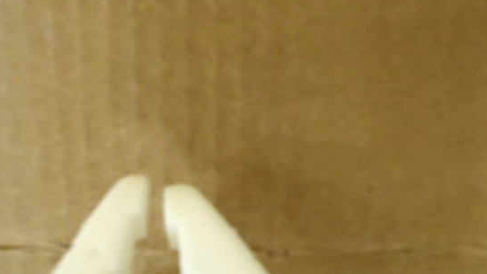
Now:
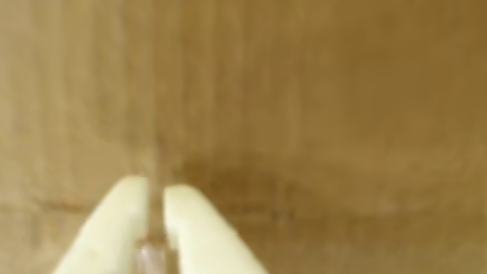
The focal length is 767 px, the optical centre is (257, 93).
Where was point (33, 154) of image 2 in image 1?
[57, 199]
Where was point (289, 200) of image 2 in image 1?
[283, 240]
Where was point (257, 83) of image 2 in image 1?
[250, 134]
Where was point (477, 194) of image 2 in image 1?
[452, 233]
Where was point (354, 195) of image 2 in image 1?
[340, 235]
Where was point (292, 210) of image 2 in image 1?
[285, 249]
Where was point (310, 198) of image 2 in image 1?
[301, 238]
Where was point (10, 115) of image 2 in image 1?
[38, 165]
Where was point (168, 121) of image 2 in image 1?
[174, 169]
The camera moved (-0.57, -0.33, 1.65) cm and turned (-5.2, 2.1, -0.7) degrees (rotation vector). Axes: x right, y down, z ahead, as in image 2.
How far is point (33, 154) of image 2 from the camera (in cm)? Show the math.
In image 1: (57, 199)
Lens distortion: small
Without the rotation = (57, 199) rotated by (5.2, -2.1, 0.7) degrees = (28, 127)
Disparity in y = 127 - 154 = -27 px
Pixels from centre = 127 - 93 = 34 px
Depth = (focal length * move down - pixels from centre * move ahead) / disparity = (767 * (-0.33) - 34 * 1.65) / (-27) = (-253.11 - 56.1) / (-27) = -309.21 / (-27) = 11.5 cm
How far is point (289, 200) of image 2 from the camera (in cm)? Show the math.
In image 1: (283, 240)
Lens distortion: small
Without the rotation = (283, 240) rotated by (5.2, -2.1, 0.7) degrees = (253, 169)
Disparity in x = 253 - 289 = -36 px
Pixels from centre = 253 - 257 = -4 px
Depth = (focal length * move right - pixels from centre * move ahead) / disparity = (767 * (-0.57) - (-4) * 1.65) / (-36) = (-437.19 - (-6.6)) / (-36) = -430.59 / (-36) = 12.0 cm
